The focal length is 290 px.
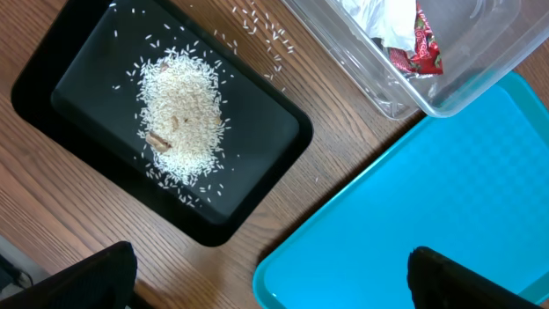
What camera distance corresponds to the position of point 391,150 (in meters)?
0.34

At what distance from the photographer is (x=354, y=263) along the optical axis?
372 mm

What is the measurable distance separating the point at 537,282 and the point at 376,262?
22.5 centimetres

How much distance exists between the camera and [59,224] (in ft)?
1.16

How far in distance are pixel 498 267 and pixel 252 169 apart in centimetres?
35.5

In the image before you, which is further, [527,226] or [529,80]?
[527,226]

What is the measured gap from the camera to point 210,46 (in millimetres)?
318

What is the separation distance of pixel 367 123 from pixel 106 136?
1.013ft

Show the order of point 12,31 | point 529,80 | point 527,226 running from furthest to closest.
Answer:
point 527,226 > point 529,80 > point 12,31

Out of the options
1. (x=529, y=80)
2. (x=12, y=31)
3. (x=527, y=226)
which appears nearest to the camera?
(x=12, y=31)

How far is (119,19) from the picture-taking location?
310 millimetres

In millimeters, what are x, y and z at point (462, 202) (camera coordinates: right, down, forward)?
(240, 62, 360)

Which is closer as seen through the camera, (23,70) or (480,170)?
(23,70)

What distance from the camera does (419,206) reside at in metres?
0.36

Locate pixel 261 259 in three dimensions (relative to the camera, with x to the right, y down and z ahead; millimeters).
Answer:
(-17, 136, 370)

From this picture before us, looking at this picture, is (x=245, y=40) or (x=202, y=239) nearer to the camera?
(x=245, y=40)

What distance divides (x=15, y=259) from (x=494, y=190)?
61.6 centimetres

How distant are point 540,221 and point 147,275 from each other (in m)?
0.52

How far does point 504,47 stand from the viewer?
1.039ft

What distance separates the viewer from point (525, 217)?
367 millimetres

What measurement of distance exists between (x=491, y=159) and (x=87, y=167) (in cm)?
49.4

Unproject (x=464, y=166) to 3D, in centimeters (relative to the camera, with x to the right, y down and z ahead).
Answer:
(23.7, 1.5, 35.2)

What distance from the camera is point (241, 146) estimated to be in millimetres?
341
